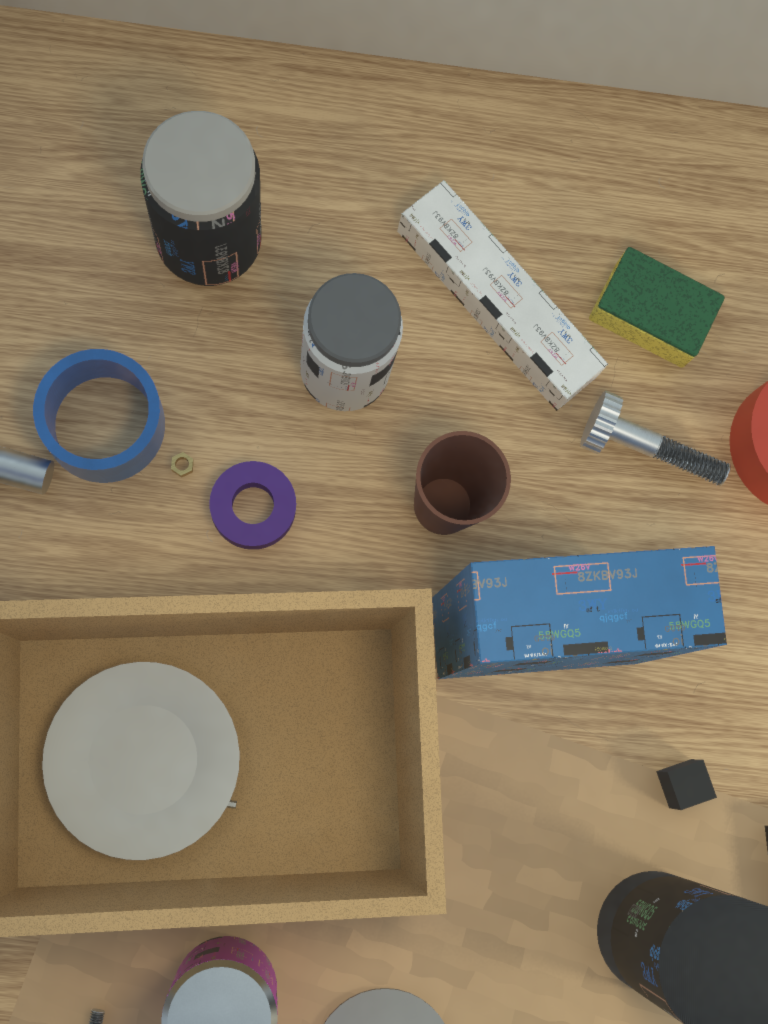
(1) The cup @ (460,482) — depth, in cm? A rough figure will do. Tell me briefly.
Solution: The cup @ (460,482) lies at roughly 99 cm from the camera.
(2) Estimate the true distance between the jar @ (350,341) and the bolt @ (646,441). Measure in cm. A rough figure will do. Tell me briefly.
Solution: From the jar @ (350,341) to the bolt @ (646,441) it is 26 cm.
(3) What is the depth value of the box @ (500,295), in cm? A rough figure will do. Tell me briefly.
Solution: Measured from the camera, the box @ (500,295) is 99 cm away.
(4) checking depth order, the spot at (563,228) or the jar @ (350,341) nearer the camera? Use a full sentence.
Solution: Looking at the spot at (563,228) and the jar @ (350,341), the camera sits closer to the jar @ (350,341).
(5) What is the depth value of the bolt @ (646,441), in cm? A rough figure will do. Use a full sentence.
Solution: The range from the camera to the bolt @ (646,441) is 99 cm.
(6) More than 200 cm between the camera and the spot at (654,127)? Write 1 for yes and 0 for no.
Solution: 0
